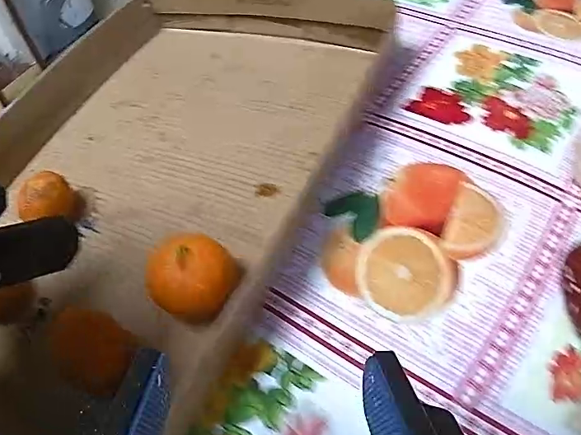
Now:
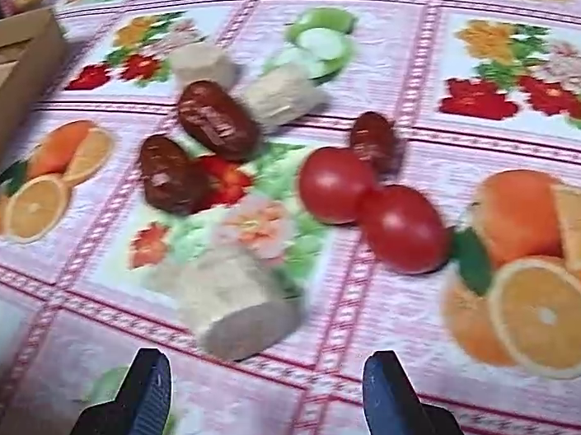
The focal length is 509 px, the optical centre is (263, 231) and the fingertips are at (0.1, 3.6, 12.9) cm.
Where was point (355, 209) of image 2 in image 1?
out of view
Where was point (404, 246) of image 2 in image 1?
out of view
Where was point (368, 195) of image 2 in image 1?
out of view
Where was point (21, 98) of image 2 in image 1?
[357, 104]
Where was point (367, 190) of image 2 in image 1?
out of view
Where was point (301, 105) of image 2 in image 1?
out of view
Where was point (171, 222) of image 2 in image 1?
out of view
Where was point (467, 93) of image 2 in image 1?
out of view
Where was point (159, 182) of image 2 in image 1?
out of view
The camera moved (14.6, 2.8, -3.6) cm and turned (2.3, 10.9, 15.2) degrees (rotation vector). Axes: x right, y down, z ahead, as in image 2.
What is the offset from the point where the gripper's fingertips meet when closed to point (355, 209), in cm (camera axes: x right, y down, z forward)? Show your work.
Same point in image 1: out of view, so can't triangulate
Depth by eye ≈ 18.5 cm
Right of the camera = (x - centre x) * depth / focal length = (355 - 263) * 18.5 / 509 = 3.3 cm
Down from the camera = (y - centre y) * depth / focal length = (209 - 231) * 18.5 / 509 = -0.8 cm
From the fingertips = (right, down, depth) - fingertips = (3.3, -0.8, 18.5) - (0.1, 3.6, 12.9) = (3.2, -4.4, 5.6) cm
Would closing now pinch that exact spot? no
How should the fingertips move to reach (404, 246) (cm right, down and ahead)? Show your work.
Same point in image 1: out of view, so can't triangulate
Depth by eye ≈ 16.7 cm
Right of the camera ≈ 4.8 cm
Down from the camera ≈ 0.5 cm
From the fingertips = (right, down, depth) - fingertips = (4.8, 0.5, 16.7) - (0.1, 3.6, 12.9) = (4.7, -3.1, 3.8) cm
Would closing now pinch that exact spot? no
